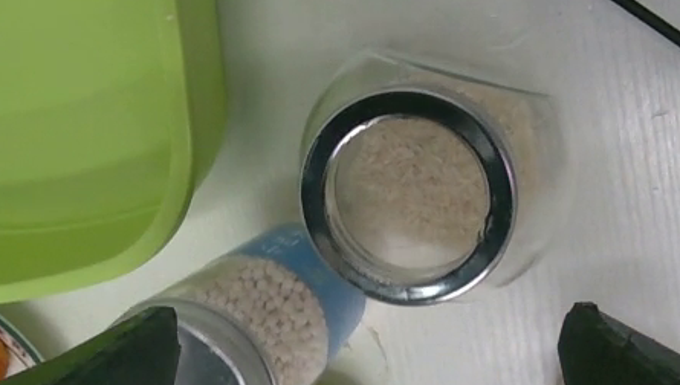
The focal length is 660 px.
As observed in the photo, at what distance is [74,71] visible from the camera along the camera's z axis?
0.346 metres

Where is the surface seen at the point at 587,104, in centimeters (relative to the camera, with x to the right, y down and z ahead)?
(10.6, -3.7, 27.8)

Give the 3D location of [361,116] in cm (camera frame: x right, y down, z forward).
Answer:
(0.7, -2.2, 20.1)

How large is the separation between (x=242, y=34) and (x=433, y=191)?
15.5 cm

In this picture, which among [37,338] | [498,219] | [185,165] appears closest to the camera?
[498,219]

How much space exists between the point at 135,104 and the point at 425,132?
0.626ft

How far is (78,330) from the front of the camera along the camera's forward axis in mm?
379

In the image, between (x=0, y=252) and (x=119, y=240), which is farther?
(x=0, y=252)

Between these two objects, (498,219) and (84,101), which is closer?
(498,219)

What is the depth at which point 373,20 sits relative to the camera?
0.980ft

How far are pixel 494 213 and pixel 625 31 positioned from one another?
12.6 centimetres

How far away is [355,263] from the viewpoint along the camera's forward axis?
210 mm

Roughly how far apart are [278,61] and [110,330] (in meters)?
0.209

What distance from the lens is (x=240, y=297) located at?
8.01 inches

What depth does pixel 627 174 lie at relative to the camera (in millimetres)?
278

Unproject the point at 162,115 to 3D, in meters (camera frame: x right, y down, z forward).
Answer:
(-0.087, -0.038, 0.335)

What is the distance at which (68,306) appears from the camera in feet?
1.240

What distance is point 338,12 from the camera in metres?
0.303

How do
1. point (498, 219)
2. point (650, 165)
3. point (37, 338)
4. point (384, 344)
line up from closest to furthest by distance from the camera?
point (498, 219), point (650, 165), point (384, 344), point (37, 338)

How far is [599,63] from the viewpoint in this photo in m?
0.274

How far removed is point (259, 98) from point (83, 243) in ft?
0.351

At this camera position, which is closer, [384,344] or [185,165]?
[185,165]

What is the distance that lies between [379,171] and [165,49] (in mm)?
92
